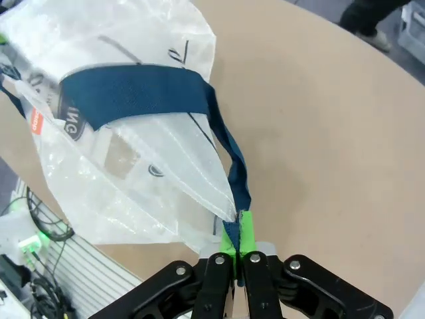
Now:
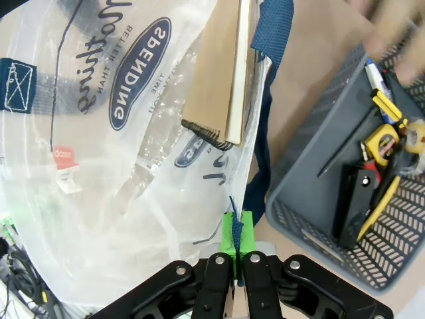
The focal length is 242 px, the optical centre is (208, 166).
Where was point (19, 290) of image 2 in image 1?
[43, 316]
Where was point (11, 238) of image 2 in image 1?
[32, 265]
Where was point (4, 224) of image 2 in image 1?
[25, 252]
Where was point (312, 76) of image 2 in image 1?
[271, 80]
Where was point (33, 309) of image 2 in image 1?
out of view
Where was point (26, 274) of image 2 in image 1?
[48, 300]
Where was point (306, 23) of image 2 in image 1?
[261, 35]
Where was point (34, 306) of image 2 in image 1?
out of view
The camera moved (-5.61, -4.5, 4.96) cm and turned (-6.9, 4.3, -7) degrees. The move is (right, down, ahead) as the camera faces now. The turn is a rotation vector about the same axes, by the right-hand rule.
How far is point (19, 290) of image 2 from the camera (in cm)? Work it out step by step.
Same point in image 1: (43, 316)
Lens distortion: too large to triangulate
Depth by eye ≈ 64.9 cm
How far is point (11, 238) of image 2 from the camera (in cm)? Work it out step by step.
Same point in image 1: (32, 265)
Lens distortion: too large to triangulate
Depth by eye ≈ 56.2 cm
